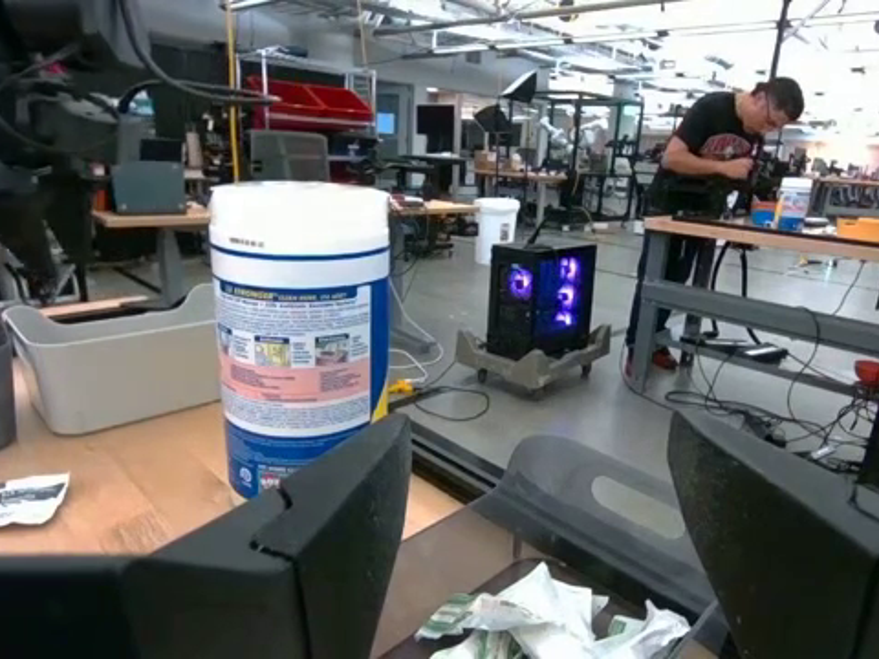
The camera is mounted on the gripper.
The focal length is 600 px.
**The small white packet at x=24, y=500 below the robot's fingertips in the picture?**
Yes

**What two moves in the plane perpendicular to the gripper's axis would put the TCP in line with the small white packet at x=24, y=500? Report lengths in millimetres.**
315 mm to the left; 189 mm down

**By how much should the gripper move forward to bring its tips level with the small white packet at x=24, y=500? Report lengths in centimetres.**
Roughly 23.5 cm

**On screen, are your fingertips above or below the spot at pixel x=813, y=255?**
Below

